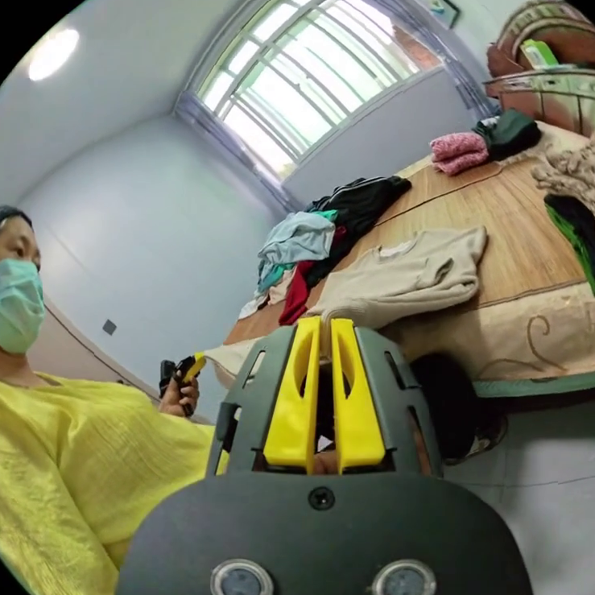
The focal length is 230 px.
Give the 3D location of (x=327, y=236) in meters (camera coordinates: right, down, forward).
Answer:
(0.157, -0.334, 1.197)

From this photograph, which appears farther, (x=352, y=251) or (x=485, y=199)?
(x=352, y=251)

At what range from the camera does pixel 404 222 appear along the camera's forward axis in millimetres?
956

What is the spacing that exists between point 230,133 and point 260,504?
370.0 cm

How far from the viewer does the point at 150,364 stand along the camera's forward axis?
73.05 inches

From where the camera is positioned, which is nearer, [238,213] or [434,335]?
[434,335]

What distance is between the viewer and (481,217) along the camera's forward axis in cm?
57.9

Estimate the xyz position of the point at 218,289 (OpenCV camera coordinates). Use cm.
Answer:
(-89.5, -10.5, 249.2)

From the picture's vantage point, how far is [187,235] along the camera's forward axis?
2.40 m

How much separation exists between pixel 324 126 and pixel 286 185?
98.7 centimetres

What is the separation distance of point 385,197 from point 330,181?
1735mm

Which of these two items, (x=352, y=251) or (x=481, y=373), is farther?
(x=352, y=251)

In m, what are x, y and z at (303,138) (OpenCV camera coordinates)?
(0.032, -2.109, 2.617)

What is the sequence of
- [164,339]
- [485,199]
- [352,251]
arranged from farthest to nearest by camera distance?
1. [164,339]
2. [352,251]
3. [485,199]

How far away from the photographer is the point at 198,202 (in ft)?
8.41

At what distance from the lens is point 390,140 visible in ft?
6.58

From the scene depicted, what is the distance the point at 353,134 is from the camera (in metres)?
2.17

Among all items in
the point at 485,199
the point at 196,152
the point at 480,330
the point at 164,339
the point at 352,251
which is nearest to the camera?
the point at 480,330

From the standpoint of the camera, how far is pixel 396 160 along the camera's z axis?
2124mm

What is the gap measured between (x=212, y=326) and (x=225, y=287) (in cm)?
46.9

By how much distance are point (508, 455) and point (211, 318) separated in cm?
257.8

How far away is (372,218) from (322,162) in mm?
1854

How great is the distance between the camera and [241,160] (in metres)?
2.93
